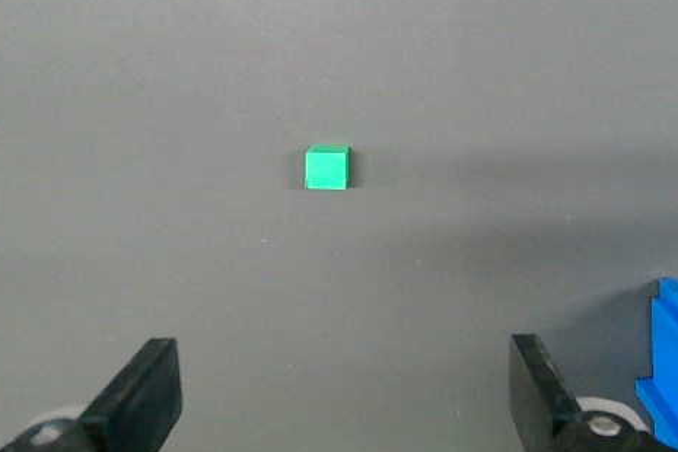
How far off is the green cube from whoever took this picture? Tell me briefly.
54.3 cm, roughly.
How broad is the green cube? Answer in a sentence.
I'd put it at 4.1 cm.
